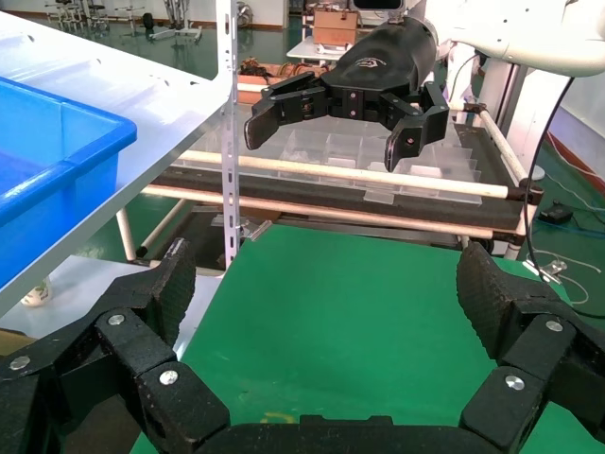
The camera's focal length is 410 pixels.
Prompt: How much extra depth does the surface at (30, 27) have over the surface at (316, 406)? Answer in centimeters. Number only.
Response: 15

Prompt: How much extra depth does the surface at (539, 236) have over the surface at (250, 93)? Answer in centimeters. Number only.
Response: 80

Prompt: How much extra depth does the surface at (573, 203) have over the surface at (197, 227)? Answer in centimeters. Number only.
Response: 89

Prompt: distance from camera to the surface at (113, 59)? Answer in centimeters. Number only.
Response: 63

